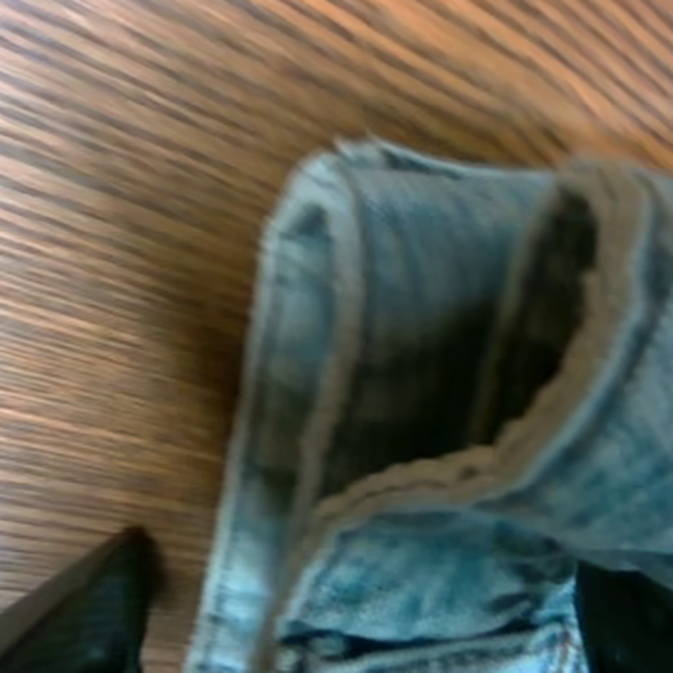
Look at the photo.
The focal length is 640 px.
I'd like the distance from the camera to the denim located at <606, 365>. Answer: Looks like 7.0 cm.
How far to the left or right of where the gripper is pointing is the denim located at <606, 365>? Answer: Maybe 2.7 cm right.
